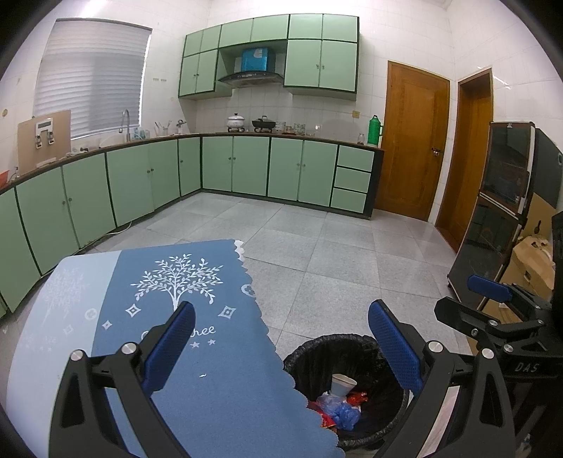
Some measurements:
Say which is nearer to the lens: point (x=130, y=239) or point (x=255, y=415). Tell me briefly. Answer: Point (x=255, y=415) is the nearer one.
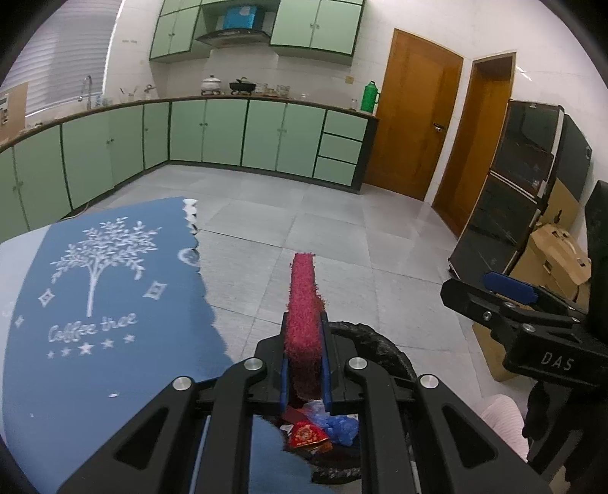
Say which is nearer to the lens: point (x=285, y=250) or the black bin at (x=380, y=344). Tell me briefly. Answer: The black bin at (x=380, y=344) is the nearer one.
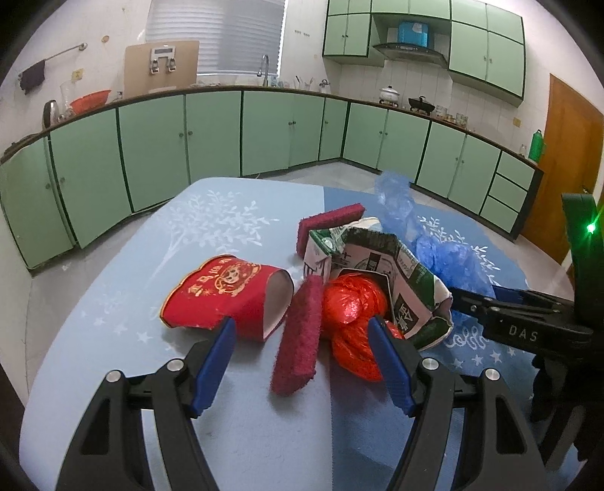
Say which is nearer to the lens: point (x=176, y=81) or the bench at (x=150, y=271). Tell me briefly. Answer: The bench at (x=150, y=271) is the nearer one.
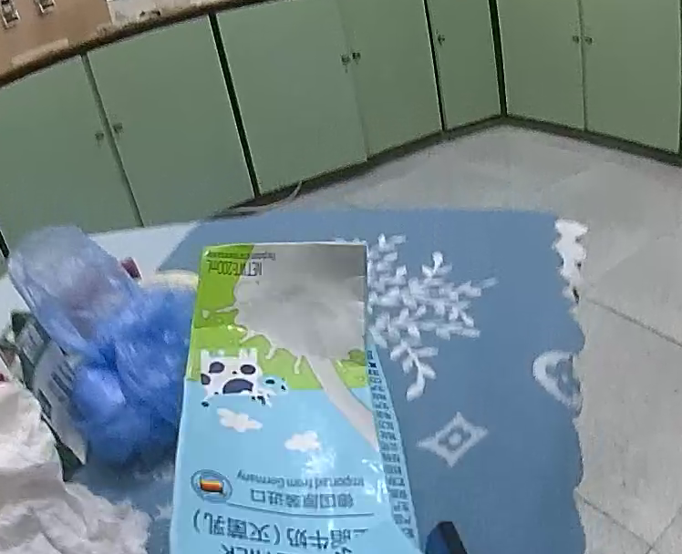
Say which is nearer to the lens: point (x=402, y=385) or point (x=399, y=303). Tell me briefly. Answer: Point (x=402, y=385) is the nearer one.
